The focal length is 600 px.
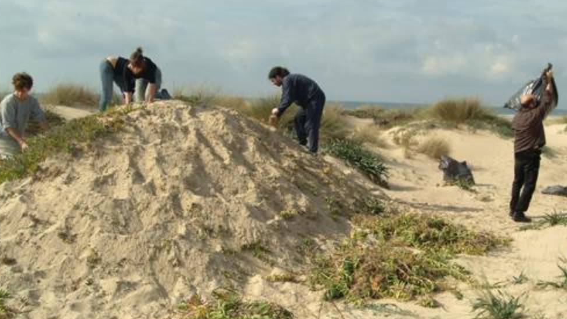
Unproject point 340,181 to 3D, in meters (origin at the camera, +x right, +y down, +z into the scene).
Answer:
(0.63, 0.25, 6.64)

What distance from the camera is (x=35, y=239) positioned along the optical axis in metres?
4.63

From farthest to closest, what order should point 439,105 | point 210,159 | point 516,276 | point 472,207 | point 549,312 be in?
point 439,105
point 472,207
point 210,159
point 516,276
point 549,312

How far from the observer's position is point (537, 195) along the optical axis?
8.74m

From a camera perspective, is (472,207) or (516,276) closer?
(516,276)

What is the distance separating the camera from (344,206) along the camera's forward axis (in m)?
6.20

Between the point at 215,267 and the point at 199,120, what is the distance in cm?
198

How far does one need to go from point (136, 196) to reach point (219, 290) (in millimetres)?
1212

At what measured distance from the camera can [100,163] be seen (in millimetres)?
5382

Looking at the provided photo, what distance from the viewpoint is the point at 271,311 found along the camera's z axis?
149 inches

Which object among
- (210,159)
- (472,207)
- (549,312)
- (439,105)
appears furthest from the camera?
(439,105)

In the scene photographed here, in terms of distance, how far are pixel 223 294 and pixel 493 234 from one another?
296 cm

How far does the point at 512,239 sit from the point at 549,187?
12.6 ft

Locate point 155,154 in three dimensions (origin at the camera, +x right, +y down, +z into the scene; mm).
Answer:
(-1164, -45, 5546)

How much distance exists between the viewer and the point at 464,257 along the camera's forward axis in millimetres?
5137

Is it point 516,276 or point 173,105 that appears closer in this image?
point 516,276

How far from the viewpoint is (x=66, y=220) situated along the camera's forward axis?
4.79 metres

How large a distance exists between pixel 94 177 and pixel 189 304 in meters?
1.73

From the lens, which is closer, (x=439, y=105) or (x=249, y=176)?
(x=249, y=176)

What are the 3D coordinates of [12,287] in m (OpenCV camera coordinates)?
(-1.87, 0.89, 4.22)

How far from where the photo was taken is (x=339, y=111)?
1334 centimetres

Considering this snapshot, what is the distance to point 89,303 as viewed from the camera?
13.5ft

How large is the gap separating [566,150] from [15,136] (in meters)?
11.6
